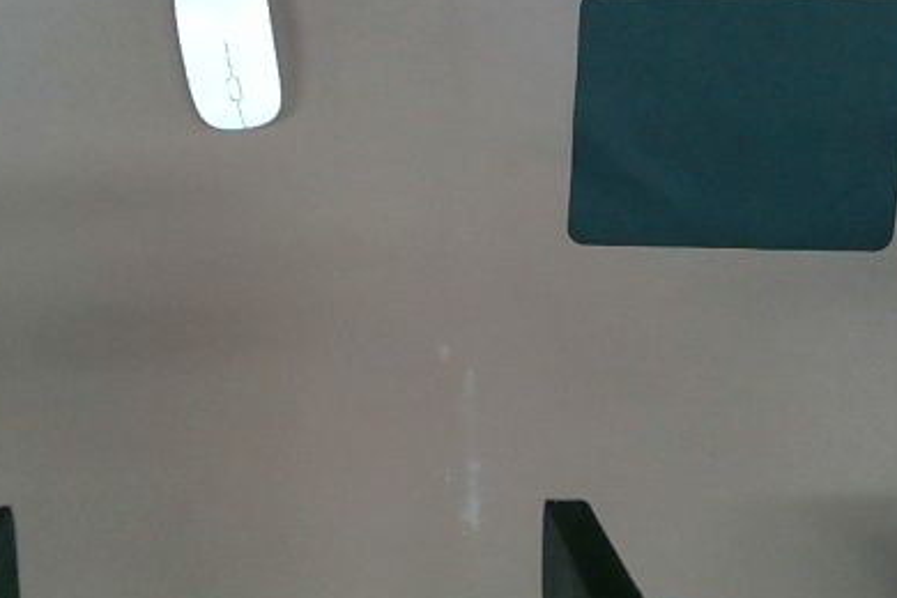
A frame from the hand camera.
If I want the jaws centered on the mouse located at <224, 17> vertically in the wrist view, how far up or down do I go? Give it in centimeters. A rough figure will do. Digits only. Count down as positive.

-13

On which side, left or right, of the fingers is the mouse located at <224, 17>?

left

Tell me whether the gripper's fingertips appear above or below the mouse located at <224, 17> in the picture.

below

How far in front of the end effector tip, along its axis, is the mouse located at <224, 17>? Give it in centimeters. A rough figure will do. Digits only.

40

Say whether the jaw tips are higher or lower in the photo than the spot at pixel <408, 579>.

higher

